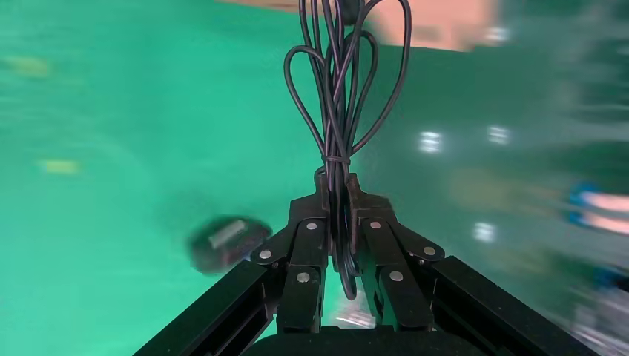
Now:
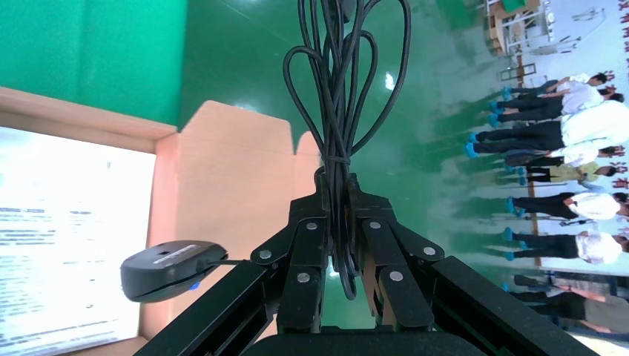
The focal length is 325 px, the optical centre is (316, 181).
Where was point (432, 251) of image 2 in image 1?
on the gripper
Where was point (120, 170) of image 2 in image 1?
out of view
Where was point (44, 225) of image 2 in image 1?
out of view
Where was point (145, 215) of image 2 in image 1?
out of view
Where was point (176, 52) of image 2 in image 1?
out of view
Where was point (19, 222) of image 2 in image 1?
out of view
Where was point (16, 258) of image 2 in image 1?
out of view
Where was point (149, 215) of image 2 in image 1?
out of view
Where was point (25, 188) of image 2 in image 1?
out of view
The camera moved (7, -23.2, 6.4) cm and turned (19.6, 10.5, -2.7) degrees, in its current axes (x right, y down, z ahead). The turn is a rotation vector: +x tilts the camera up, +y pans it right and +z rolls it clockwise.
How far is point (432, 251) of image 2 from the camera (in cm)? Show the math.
Same point in image 1: it moves with the camera, so can't triangulate
Depth by eye ≈ 10.3 cm
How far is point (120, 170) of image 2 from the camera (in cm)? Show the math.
Same point in image 1: out of view, so can't triangulate
Depth by eye ≈ 35.8 cm
